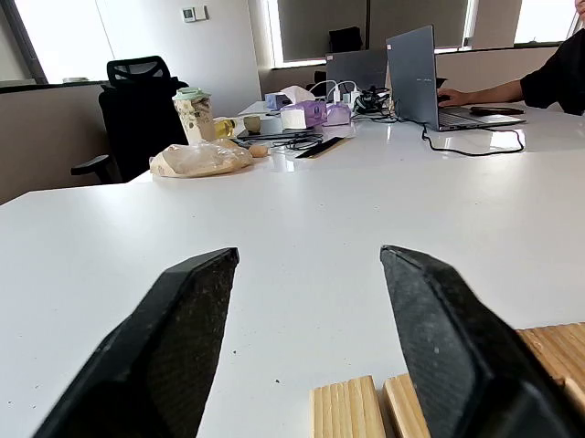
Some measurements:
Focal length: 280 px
Is pixel (360, 104) or is pixel (314, 203) the farther one from the camera?
The more distant is pixel (360, 104).
Camera-to-pixel (9, 318) range? Use centimetres.
Roughly 23.9 cm.
Estimate the distance between the camera and pixel (181, 288). Use centimetres.
Pixel (181, 288) sits about 6.6 cm away.
From where this photo was taken, how far away is pixel (416, 306)? Use centimetres.
Looks like 7.3 cm.
